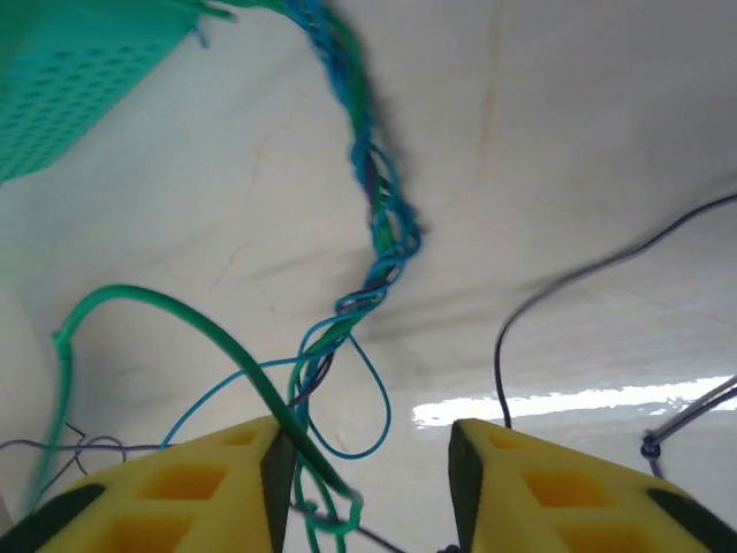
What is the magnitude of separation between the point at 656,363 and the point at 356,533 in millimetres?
173

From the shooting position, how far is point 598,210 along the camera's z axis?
136 mm

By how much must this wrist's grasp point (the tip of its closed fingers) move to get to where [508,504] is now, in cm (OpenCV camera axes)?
(1.8, -0.3, -3.4)

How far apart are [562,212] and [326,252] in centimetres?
9.7

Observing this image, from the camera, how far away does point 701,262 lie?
12.5 cm

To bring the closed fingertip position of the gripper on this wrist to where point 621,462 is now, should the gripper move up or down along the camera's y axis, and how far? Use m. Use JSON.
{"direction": "down", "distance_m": 0.029}

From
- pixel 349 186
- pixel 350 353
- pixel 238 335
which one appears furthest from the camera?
pixel 238 335

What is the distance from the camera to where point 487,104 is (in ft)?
0.476

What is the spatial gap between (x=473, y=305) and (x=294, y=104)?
0.109 m

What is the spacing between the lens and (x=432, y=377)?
18.4cm

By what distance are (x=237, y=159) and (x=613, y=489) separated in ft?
0.643

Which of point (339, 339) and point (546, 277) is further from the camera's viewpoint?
point (339, 339)

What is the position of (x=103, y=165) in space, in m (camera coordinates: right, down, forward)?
(-0.162, -0.068, 0.276)

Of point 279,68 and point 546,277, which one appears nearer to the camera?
point 546,277

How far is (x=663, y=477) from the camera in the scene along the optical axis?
0.145 meters

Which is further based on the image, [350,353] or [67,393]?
[67,393]

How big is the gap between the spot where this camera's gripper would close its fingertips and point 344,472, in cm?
14.9

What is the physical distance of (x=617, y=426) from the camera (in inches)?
5.86

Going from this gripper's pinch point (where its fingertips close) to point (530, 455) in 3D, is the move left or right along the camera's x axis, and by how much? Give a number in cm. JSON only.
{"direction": "right", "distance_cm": 2.5}

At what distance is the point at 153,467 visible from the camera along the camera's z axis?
69 mm

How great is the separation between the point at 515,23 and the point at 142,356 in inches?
11.63

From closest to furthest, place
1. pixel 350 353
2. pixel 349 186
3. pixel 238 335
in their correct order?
pixel 349 186
pixel 350 353
pixel 238 335

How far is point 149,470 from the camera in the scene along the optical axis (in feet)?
0.222

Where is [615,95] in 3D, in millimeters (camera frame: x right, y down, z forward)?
(70, -51, 126)

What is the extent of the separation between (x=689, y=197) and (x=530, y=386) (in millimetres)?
78

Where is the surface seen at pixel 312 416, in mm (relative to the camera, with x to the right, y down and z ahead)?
(-27, 71, 230)

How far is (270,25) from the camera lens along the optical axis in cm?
18.3
